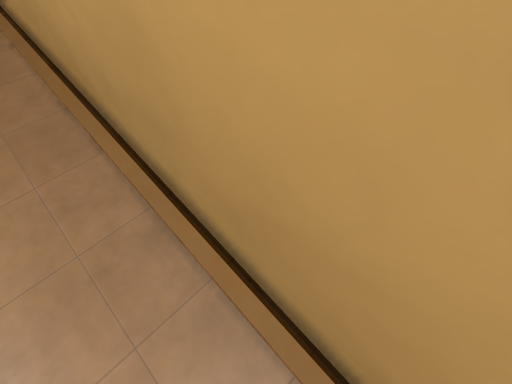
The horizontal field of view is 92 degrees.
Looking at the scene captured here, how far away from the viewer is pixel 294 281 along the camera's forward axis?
0.480 meters

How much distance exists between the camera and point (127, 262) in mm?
772

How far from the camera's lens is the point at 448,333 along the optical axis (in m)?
0.233

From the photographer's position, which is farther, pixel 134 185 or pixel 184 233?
pixel 134 185

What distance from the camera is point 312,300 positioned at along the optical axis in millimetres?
468

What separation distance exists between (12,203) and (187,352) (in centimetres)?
78.8

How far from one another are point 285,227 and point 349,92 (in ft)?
0.762

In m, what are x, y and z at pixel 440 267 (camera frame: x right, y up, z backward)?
(0.144, -0.059, -0.193)

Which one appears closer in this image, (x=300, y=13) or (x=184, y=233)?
(x=300, y=13)

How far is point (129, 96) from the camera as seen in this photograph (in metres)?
0.568

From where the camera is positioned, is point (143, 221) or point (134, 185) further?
point (143, 221)

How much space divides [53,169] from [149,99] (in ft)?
2.403

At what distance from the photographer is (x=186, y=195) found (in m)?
0.760

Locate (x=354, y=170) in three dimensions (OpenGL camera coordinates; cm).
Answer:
(7.9, 1.7, -19.9)

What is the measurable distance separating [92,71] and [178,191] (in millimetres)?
415

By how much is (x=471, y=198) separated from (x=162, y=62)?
1.205 feet

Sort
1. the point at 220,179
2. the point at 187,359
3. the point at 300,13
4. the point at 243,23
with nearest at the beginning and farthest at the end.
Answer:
1. the point at 300,13
2. the point at 243,23
3. the point at 220,179
4. the point at 187,359

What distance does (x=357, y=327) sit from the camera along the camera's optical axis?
385mm

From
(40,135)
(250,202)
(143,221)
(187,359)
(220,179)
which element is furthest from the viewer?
(40,135)

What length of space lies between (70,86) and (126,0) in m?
1.168

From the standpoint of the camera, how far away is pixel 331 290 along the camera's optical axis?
37.4cm

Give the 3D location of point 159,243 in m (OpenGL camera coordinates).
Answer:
(-0.316, -0.169, -0.810)

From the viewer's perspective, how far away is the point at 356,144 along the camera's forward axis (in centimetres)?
18.2
